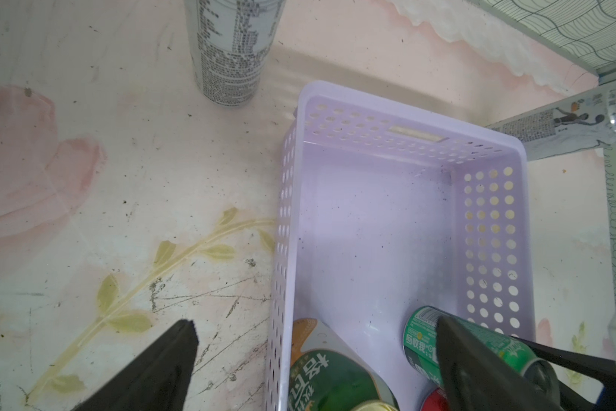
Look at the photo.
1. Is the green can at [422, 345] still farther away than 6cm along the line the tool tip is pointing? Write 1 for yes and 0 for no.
1
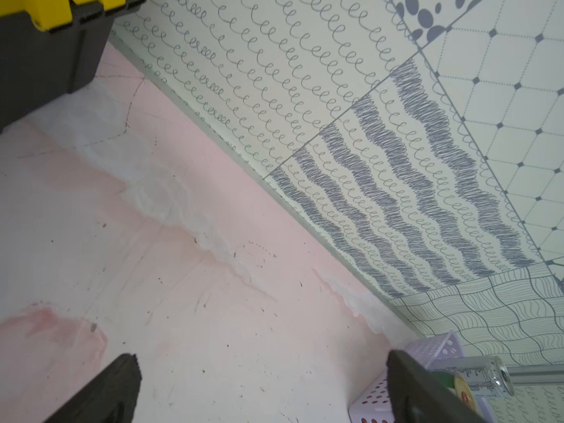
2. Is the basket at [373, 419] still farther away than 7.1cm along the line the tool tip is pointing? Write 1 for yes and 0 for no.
1
